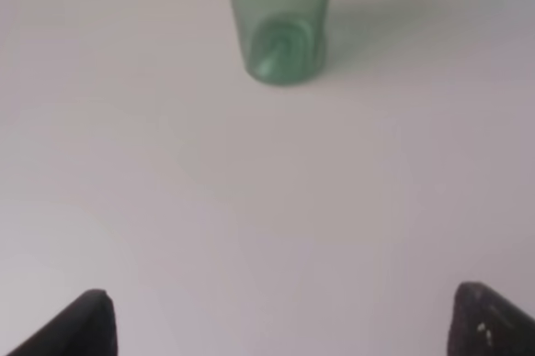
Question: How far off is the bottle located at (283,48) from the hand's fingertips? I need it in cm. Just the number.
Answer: 26

